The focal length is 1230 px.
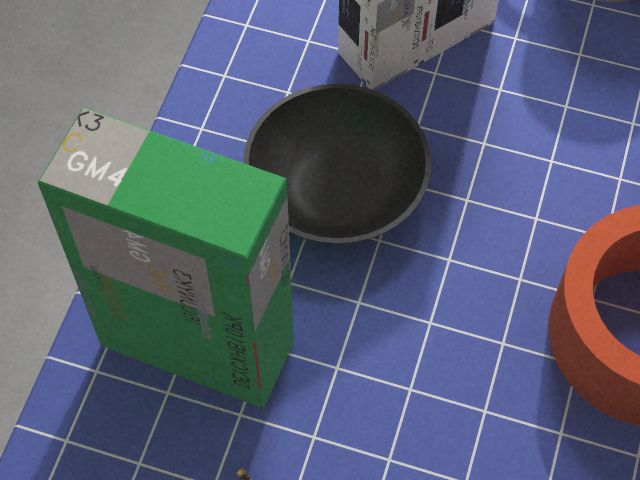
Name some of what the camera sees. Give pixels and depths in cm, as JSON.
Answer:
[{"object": "box", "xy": [176, 253], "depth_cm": 50.7}]

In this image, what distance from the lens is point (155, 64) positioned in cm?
175.9

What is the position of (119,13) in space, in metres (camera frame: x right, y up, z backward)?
(-0.295, 0.333, -1.803)

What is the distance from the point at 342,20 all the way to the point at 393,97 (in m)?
0.055

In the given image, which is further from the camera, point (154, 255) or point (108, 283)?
point (108, 283)

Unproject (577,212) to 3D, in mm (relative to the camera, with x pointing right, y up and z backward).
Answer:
(144, 15, -687)

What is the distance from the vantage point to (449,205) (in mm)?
689

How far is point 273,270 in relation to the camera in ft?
1.768

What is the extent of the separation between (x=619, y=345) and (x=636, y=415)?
0.045 m

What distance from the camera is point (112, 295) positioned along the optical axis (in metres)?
0.578

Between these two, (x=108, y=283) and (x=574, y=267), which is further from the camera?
(x=574, y=267)

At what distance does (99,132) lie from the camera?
0.512 m

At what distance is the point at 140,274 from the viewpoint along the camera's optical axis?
542 millimetres

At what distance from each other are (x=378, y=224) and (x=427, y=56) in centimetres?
12.4

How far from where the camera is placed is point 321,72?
0.733 meters

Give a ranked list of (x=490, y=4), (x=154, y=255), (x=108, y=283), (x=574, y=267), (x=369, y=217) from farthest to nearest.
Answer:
(x=490, y=4)
(x=369, y=217)
(x=574, y=267)
(x=108, y=283)
(x=154, y=255)

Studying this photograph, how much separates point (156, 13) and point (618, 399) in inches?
52.01

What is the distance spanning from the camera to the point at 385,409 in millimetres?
631
